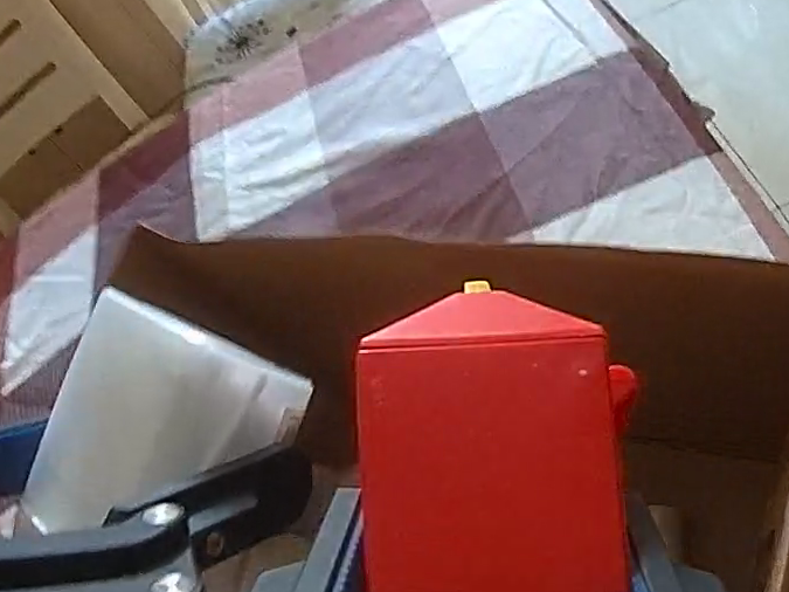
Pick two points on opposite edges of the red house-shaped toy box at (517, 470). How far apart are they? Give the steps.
Actual size ~ 3.9 cm
Opposite edges: (357, 476), (623, 467)
Size in the image = sqrt((623 - 357)**2 + (476 - 467)**2) = 266 px
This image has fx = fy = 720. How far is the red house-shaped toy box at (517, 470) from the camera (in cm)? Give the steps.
Distance = focal length * actual size / size in the image = 720 * 3.9 / 266 = 10.6 cm
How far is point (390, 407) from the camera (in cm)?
10.6
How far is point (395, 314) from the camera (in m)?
0.238
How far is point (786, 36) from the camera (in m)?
1.341
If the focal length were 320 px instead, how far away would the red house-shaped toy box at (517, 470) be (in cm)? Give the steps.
Distance = focal length * actual size / size in the image = 320 * 3.9 / 266 = 4.7 cm
